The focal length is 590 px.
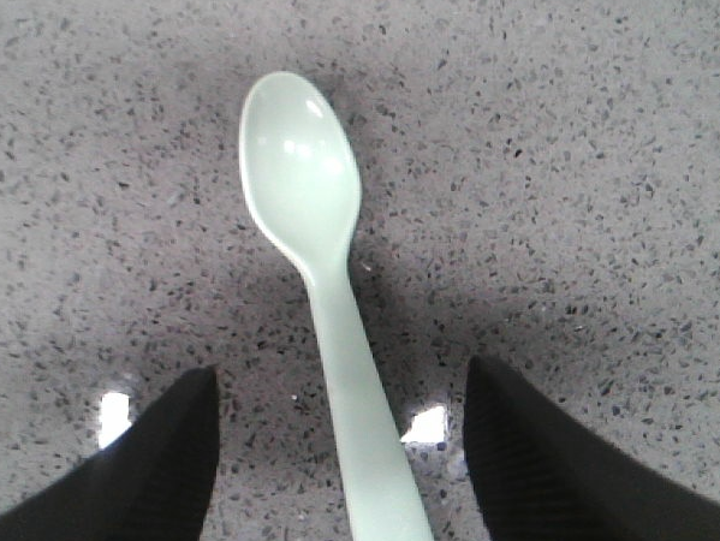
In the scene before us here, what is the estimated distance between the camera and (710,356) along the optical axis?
7.69 inches

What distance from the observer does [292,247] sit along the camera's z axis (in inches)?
6.86

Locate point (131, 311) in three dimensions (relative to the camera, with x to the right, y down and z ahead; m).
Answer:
(-0.069, 0.013, 0.179)

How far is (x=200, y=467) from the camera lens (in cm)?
10.3

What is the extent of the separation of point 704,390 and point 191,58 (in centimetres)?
19.1

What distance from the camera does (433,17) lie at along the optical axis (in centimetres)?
18.9

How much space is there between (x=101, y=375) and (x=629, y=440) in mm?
162

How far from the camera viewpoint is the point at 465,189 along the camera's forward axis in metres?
0.189

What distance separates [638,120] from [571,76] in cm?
2.6

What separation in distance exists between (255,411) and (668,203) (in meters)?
0.145

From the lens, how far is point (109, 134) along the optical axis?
17.9cm

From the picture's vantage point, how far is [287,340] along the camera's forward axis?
183 millimetres

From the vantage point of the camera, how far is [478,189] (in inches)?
7.46

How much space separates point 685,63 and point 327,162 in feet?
0.402

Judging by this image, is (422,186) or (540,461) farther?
(422,186)

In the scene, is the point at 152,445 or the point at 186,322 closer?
the point at 152,445

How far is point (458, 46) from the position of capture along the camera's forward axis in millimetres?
190

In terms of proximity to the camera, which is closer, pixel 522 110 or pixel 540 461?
pixel 540 461

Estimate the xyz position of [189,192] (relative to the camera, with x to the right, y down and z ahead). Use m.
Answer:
(-0.052, -0.024, 0.181)

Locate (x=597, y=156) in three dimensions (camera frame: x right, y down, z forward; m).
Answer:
(0.076, -0.036, 0.194)
